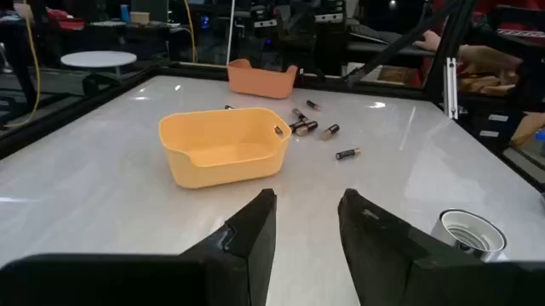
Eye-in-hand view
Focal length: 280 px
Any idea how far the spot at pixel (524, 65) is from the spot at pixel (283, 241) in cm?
74.6 cm.

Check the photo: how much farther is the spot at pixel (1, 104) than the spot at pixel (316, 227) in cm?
217.5 cm.

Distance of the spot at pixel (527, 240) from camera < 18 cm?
Nope.

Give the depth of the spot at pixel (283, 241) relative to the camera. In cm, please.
26.9 cm.

